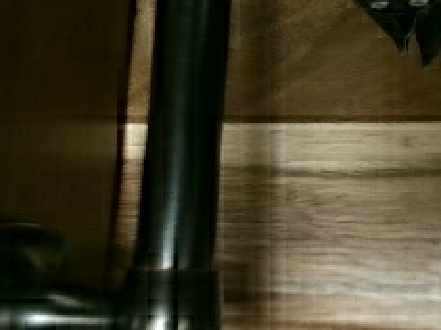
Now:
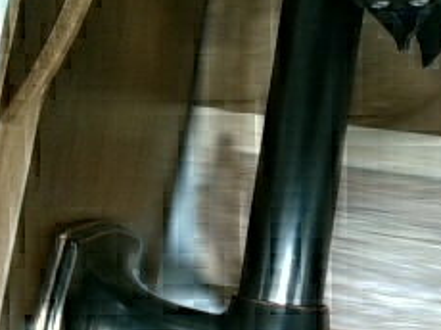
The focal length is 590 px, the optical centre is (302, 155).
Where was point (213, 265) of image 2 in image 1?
out of view
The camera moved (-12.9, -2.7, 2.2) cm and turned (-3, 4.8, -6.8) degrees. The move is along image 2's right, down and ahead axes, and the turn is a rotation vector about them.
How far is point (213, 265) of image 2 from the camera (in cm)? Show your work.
In image 1: out of view, so can't triangulate
Depth by eye ≈ 21.3 cm
